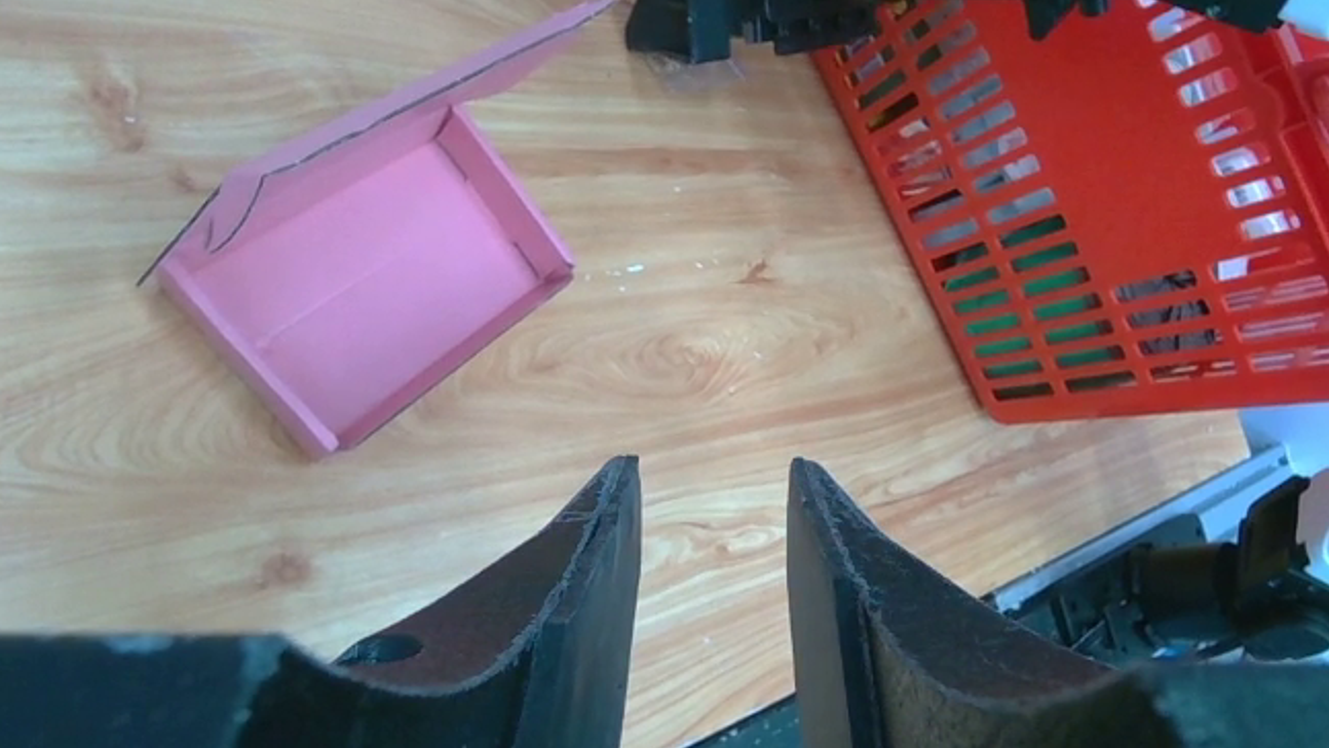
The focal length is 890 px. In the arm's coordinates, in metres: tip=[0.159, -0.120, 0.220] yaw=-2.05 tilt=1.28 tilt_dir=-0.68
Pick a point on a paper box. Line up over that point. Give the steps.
Paper box: pixel (368, 253)
Going straight down, the gripper lands at: (369, 570)
Offset right in the image ≈ -0.016 m
Offset up in the image ≈ 0.120 m
Image right, in the arm's axes = (cos(yaw), sin(yaw)) = (cos(-2.05), sin(-2.05)) = (-0.461, -0.887)
Image up, in the arm's axes = (-sin(yaw), cos(yaw)) = (0.887, -0.461)
Move = offset right × image right + offset up × image up = -0.016 × (-0.461, -0.887) + 0.120 × (0.887, -0.461) = (0.114, -0.041) m
Goal = tip + move = (0.159, -0.120) + (0.114, -0.041) = (0.273, -0.161) m
Length of the move = √(0.114² + (-0.041)²) = 0.121 m
Lined up before the move (within 0.02 m)? 0.121 ≥ 0.02, so no
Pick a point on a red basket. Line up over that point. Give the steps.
Red basket: pixel (1214, 212)
Going straight down, the gripper lands at: (369, 570)
Offset right in the image ≈ 0.296 m
Offset up in the image ≈ 0.162 m
Image right, in the arm's axes = (cos(yaw), sin(yaw)) = (cos(-2.05), sin(-2.05)) = (-0.461, -0.887)
Image up, in the arm's axes = (-sin(yaw), cos(yaw)) = (0.887, -0.461)
Move = offset right × image right + offset up × image up = 0.296 × (-0.461, -0.887) + 0.162 × (0.887, -0.461) = (0.007, -0.337) m
Goal = tip + move = (0.159, -0.120) + (0.007, -0.337) = (0.166, -0.457) m
Length of the move = √(0.007² + (-0.337)²) = 0.337 m
Lined up before the move (within 0.02 m)? 0.337 ≥ 0.02, so no
